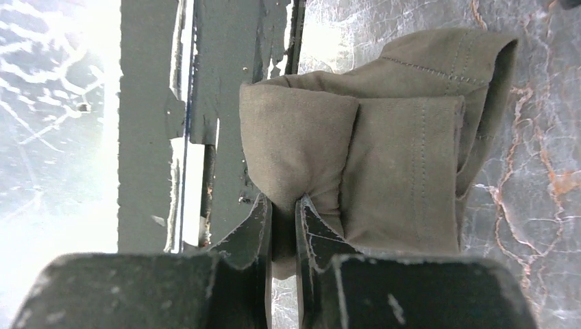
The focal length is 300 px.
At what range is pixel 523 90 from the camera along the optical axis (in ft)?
0.450

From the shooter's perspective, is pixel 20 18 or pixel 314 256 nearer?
pixel 314 256

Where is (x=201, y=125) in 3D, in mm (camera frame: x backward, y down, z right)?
(-187, -25, -55)

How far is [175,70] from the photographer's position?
183 mm

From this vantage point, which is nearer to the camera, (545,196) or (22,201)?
(545,196)

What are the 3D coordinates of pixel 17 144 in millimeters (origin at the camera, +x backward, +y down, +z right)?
(-233, -16, -216)

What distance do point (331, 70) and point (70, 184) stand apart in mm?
209

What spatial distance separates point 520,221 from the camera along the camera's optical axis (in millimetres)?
145

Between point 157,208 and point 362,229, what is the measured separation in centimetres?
14.0

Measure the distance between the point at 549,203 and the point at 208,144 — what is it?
185mm

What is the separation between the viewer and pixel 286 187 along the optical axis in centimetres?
12.7

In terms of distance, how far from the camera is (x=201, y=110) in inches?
7.29

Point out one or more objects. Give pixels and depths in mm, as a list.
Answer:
- pinched cloth (384, 157): 125 mm
- metal rail (186, 123): 187 mm

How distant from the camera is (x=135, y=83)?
19.3cm

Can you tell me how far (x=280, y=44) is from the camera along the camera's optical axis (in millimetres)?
166

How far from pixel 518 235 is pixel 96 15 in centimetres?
28.0

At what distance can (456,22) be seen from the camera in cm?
14.1

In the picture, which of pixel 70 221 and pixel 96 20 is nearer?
pixel 96 20
